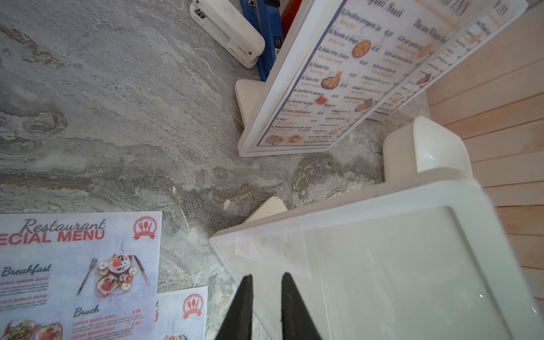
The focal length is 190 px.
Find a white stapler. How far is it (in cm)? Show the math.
Pixel: (227, 29)
Edge pixels: (216, 40), (241, 14)
Size in pixels = sqrt((241 - 216)^2 + (40 - 14)^2) = 36 px
True size ≈ 4.6 cm
Distance from the camera = focal length * true size / size in pixels = 190 * 4.6 / 36 = 24.3 cm
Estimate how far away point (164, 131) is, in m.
0.22
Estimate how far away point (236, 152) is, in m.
0.25
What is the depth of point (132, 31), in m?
0.22
